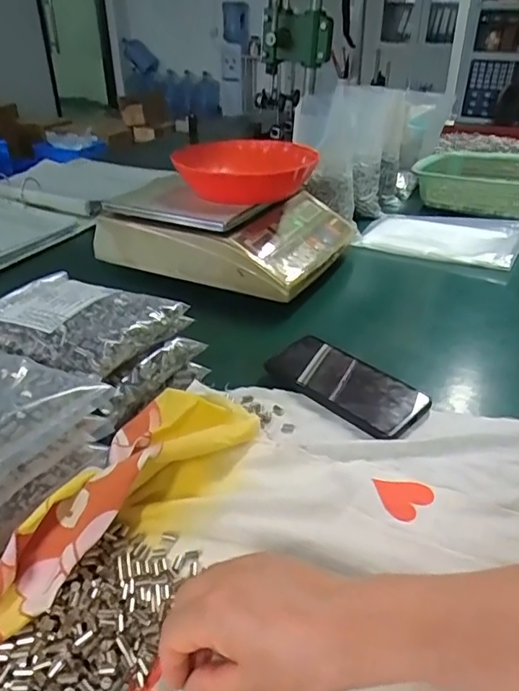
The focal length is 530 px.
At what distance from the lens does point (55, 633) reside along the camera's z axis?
0.315m

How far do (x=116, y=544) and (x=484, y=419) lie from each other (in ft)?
1.136

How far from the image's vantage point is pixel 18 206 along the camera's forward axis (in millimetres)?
1005

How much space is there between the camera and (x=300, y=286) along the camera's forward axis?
0.673 meters

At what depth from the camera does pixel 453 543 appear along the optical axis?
383 millimetres

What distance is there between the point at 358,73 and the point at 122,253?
129.7 centimetres

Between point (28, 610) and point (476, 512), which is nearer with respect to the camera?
point (28, 610)

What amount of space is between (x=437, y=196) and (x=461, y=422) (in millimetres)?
666

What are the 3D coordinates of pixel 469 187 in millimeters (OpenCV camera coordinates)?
(377, -284, 948)

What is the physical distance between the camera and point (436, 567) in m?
0.368

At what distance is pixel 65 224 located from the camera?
0.998 metres

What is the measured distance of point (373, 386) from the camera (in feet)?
1.714

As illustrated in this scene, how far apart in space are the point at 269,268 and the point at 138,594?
42.7 centimetres

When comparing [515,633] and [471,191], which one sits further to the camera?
[471,191]

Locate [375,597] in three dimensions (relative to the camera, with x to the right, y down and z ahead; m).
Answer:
(0.060, 0.130, 0.273)

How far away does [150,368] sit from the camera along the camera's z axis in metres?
0.489

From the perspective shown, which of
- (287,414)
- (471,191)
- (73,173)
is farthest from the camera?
(73,173)

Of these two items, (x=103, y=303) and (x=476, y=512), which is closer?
(x=476, y=512)

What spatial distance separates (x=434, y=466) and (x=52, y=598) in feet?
0.997

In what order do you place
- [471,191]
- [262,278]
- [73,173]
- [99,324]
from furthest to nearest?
[73,173] > [471,191] > [262,278] > [99,324]

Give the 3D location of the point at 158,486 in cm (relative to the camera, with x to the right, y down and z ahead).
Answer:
(-8.0, 11.2, 41.8)

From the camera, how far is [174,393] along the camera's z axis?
1.529 feet

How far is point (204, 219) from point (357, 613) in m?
0.525
